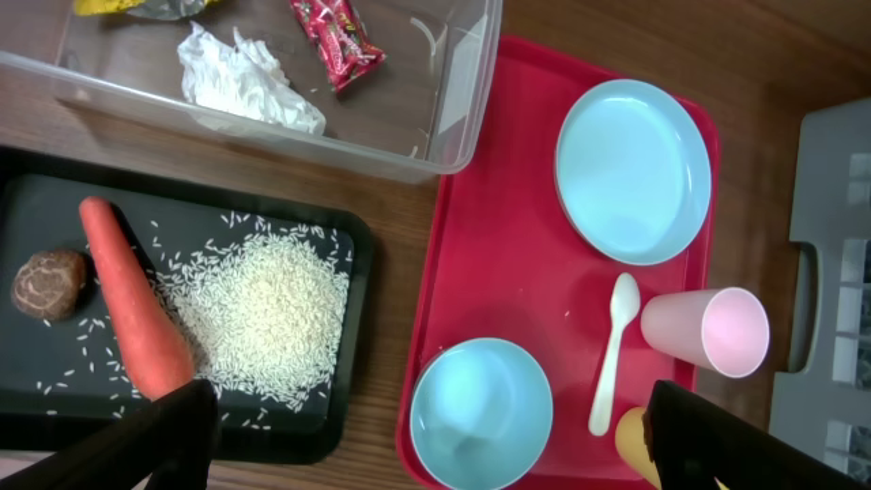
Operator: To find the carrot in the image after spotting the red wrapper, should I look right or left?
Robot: Left.
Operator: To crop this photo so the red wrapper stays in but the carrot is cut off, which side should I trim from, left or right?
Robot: Left.
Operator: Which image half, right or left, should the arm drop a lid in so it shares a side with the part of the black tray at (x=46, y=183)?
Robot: Left.
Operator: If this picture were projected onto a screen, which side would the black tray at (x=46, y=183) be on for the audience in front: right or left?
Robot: Left.
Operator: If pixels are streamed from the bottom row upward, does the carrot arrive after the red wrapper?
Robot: No.
